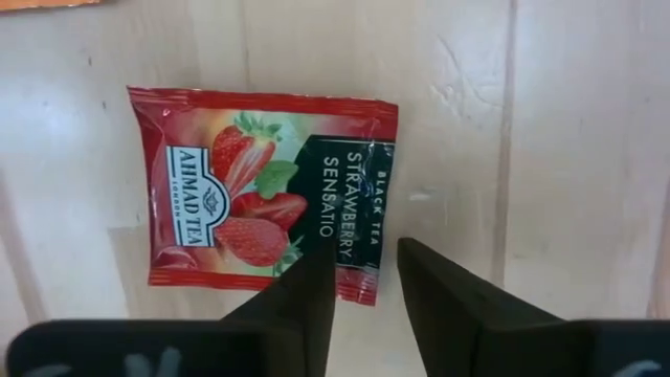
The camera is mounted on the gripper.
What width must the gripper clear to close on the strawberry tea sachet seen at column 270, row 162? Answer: 6.1 cm
